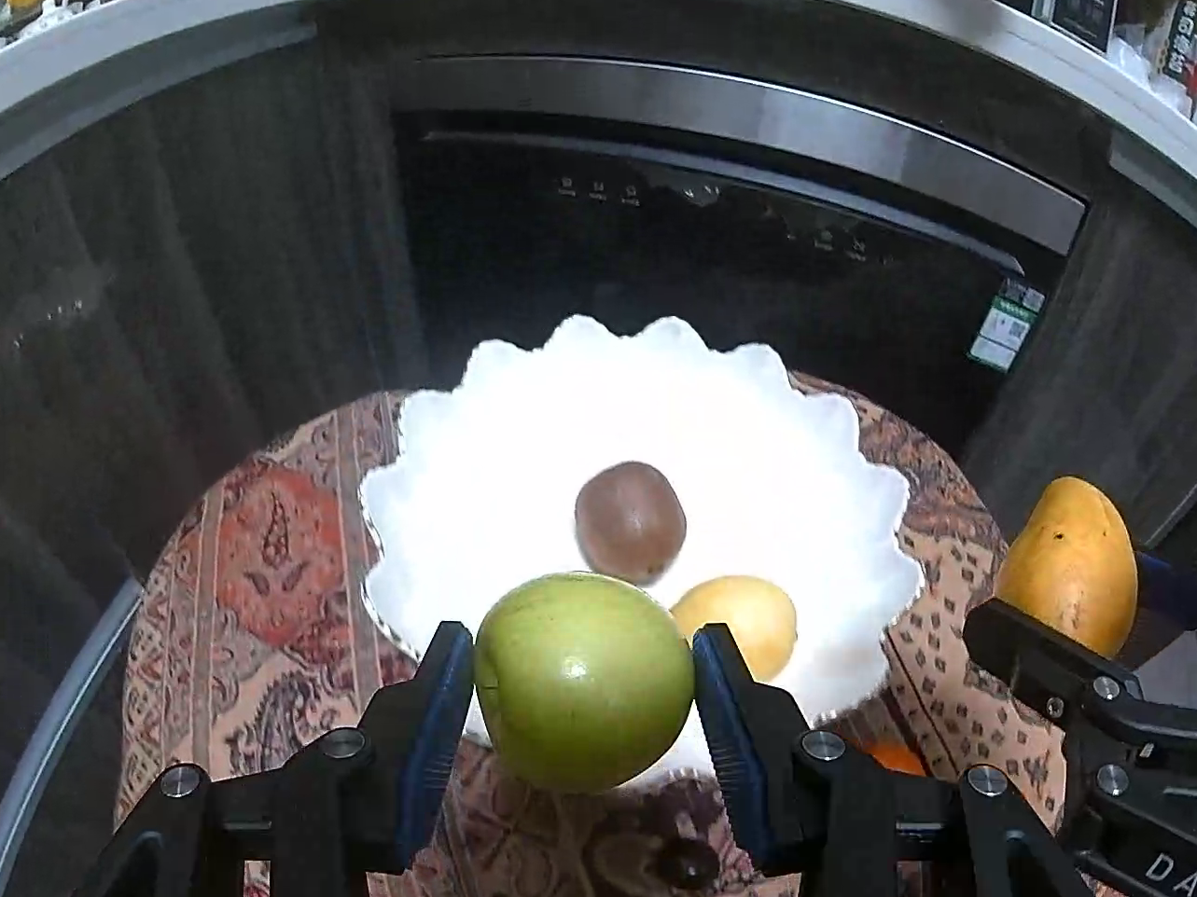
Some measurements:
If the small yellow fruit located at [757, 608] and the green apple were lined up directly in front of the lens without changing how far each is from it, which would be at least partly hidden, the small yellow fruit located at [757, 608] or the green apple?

the small yellow fruit

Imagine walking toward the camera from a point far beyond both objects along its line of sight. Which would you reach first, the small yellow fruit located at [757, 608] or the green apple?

the small yellow fruit

